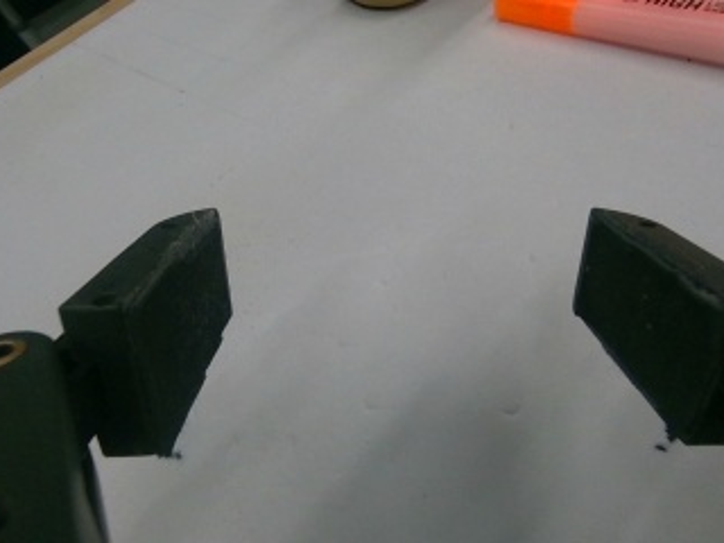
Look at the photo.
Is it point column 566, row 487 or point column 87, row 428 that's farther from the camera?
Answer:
Point column 566, row 487
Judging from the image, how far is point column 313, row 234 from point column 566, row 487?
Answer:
About 0.110m
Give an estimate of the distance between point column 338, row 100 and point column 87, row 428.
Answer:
About 0.179m
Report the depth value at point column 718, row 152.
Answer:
About 0.149m
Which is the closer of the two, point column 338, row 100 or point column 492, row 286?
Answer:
Point column 492, row 286
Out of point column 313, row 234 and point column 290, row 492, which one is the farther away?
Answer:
Point column 313, row 234
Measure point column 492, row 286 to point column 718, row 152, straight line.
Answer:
About 0.084m
